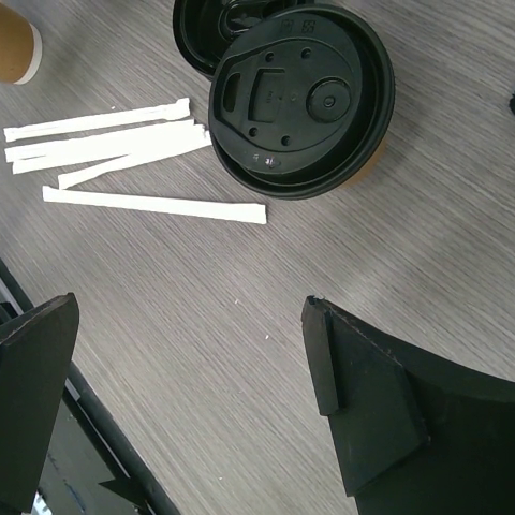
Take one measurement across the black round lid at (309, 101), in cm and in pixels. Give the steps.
Actual size ≈ 8.2 cm
Edges: (210, 101), (393, 101)
Size in the image = 393 − 210 = 183 px
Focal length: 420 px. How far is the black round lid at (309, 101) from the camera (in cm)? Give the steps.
Distance from the camera = focal length × actual size / size in the image = 420 × 8.2 / 183 = 18.8 cm
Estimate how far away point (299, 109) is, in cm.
18.4
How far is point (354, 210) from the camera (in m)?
0.271
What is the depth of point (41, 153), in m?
0.423
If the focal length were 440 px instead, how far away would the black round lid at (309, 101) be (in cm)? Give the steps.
Distance from the camera = focal length × actual size / size in the image = 440 × 8.2 / 183 = 19.7 cm
